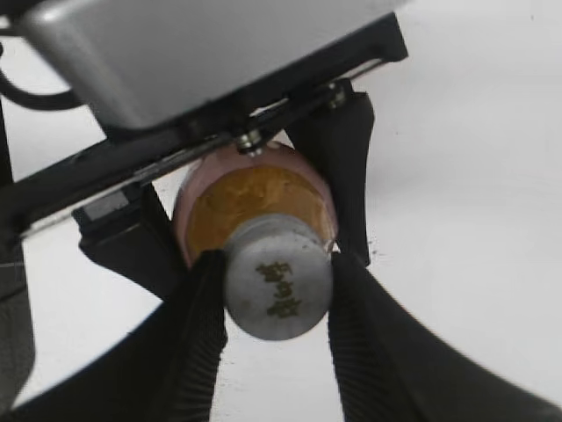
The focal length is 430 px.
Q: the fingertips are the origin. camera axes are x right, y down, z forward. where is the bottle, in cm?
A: [-0.5, -2.1, 0.7]
